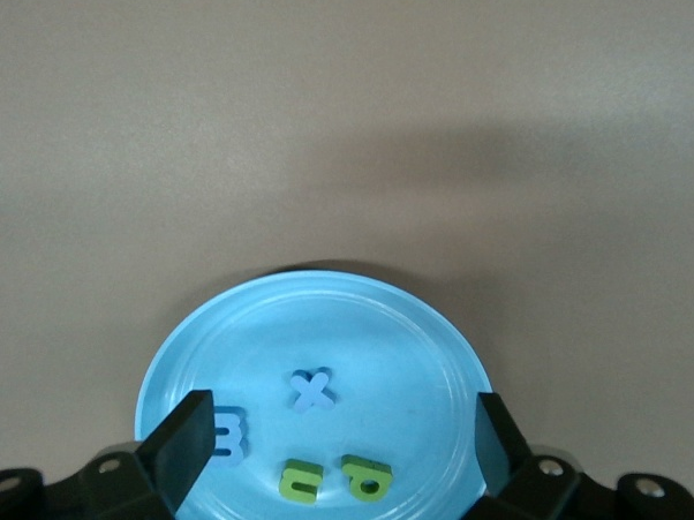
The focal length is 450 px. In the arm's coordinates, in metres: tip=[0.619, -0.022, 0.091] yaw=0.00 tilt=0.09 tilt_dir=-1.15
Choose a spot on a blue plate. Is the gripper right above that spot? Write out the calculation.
Blue plate: pixel (326, 367)
Where the gripper would land: (348, 329)
Offset right in the image ≈ -0.014 m
Offset up in the image ≈ -0.023 m
Image right, in the arm's axes = (cos(yaw), sin(yaw)) = (cos(0.00), sin(0.00)) = (1.000, 0.000)
Image up, in the arm's axes = (-sin(yaw), cos(yaw)) = (0.000, 1.000)
Move = offset right * image right + offset up * image up = -0.014 * (1.000, 0.000) + (-0.023) * (0.000, 1.000) = (-0.014, -0.023) m
Goal = tip + move = (0.619, -0.022) + (-0.014, -0.023) = (0.605, -0.045) m
Distance to move = sqrt((-0.014)^2 + (-0.023)^2) = 0.027 m
Lined up (within 0.02 m)? 0.027 >= 0.02, so no
